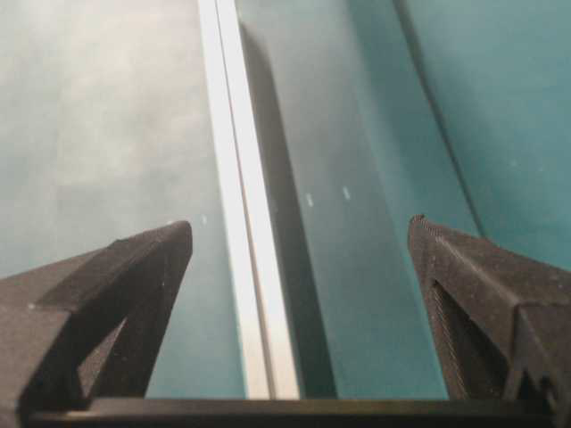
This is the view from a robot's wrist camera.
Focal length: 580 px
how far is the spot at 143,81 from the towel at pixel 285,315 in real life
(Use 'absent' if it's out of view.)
absent

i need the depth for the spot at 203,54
around 21.4 inches

